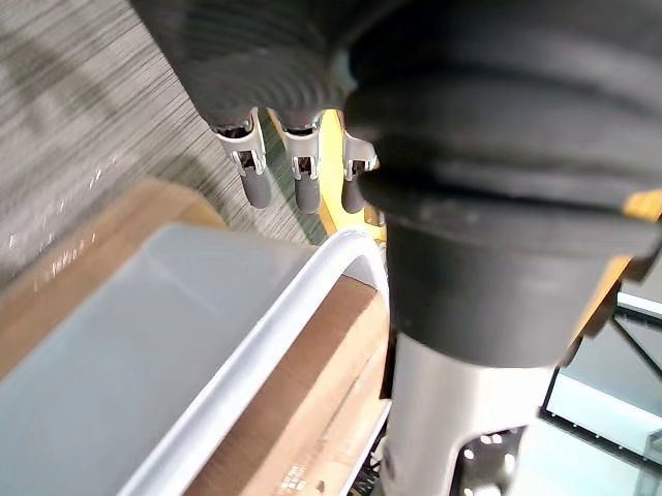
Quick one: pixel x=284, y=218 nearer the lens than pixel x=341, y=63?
no
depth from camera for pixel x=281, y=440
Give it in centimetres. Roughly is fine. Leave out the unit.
21
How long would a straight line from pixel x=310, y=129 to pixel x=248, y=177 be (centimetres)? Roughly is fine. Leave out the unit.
4
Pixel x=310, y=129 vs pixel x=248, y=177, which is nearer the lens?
pixel x=310, y=129
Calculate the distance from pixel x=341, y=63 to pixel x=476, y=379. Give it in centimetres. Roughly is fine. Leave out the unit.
7
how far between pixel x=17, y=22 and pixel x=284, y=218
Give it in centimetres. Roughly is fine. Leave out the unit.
58
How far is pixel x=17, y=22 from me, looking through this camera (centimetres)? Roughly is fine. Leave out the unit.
38
